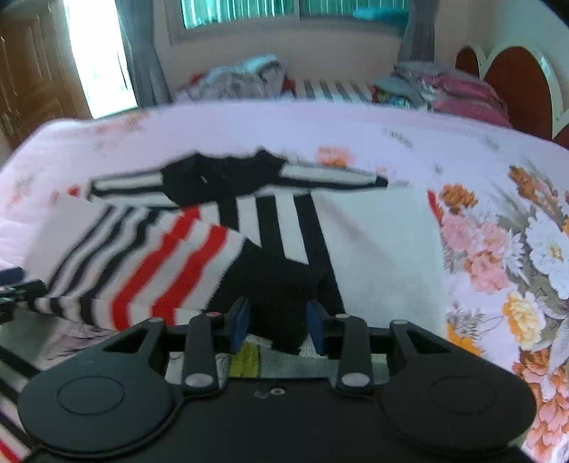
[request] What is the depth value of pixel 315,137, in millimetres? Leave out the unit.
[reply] 371
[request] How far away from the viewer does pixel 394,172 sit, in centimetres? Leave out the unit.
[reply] 31.3
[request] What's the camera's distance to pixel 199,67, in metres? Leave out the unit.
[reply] 1.484
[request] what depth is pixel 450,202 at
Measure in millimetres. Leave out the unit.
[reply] 273
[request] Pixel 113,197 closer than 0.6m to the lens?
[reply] yes
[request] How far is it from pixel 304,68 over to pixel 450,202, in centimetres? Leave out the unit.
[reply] 165.0
